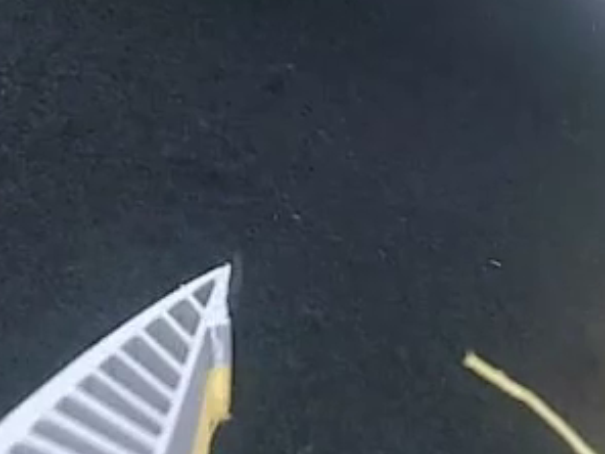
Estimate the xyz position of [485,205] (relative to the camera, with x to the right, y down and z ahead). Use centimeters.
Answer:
(5.8, -0.7, 29.2)

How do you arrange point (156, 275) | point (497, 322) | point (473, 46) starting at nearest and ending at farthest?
point (156, 275)
point (497, 322)
point (473, 46)

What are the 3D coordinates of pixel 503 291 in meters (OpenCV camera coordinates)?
(0.060, 0.019, 0.275)

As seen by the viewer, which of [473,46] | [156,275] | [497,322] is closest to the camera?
[156,275]

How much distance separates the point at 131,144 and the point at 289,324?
0.061 meters

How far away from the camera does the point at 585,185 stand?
1.067 feet

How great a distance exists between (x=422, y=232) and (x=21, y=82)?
0.118 meters

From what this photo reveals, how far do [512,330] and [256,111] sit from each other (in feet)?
0.318

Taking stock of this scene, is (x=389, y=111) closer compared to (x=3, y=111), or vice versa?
(x=3, y=111)

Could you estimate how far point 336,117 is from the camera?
0.922ft

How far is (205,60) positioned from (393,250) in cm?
7.7

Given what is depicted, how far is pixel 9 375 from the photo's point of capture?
0.634ft

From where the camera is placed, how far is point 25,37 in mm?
241

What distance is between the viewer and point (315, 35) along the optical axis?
0.298m

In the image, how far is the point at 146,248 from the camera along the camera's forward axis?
22.4 cm

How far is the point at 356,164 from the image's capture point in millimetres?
274

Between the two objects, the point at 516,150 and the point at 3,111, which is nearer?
the point at 3,111

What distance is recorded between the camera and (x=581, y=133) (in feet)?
1.121

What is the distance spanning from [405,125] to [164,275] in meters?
0.107

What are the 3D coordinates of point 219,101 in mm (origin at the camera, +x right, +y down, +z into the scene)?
(-24, -36, 261)

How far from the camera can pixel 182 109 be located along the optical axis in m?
0.253

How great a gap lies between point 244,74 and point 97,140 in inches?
2.21

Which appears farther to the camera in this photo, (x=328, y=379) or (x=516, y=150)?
(x=516, y=150)
